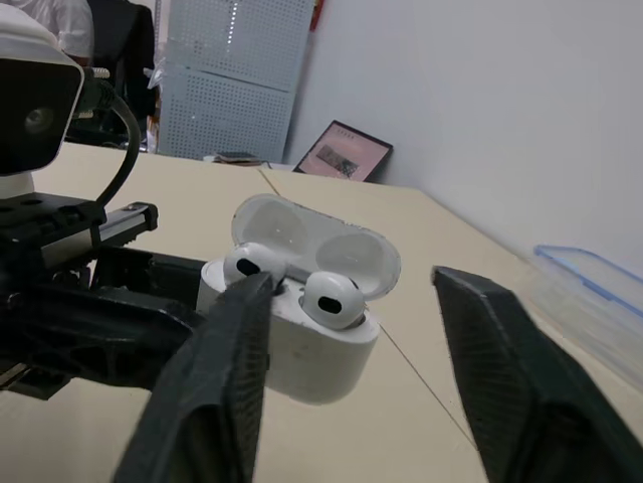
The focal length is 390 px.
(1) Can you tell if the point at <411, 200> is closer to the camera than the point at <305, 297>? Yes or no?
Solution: no
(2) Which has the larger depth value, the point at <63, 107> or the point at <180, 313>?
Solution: the point at <63, 107>
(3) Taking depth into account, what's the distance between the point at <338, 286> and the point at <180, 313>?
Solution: ~1.6 in
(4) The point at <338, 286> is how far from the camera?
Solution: ~4.1 in
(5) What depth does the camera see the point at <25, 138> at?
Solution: ~4.8 in
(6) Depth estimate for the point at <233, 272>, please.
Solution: ~4.3 in
